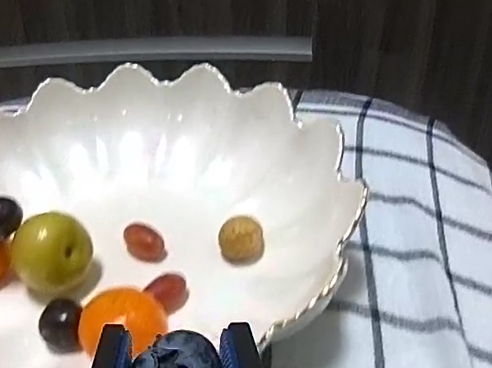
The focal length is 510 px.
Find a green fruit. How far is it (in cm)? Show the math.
Pixel: (50, 245)
Edge pixels: (22, 223), (79, 280)
Size in the image = sqrt((79 - 22)^2 + (280 - 223)^2) = 81 px
Actual size: about 4.6 cm
Depth = focal length * actual size / size in the image = 510 * 4.6 / 81 = 29.0 cm
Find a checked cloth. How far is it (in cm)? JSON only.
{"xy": [448, 346], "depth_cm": 23.0}
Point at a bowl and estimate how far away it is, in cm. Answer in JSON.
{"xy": [188, 152], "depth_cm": 37.7}
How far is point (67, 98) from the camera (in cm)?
38.9
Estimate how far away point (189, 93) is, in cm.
38.0
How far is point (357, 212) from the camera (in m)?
0.24
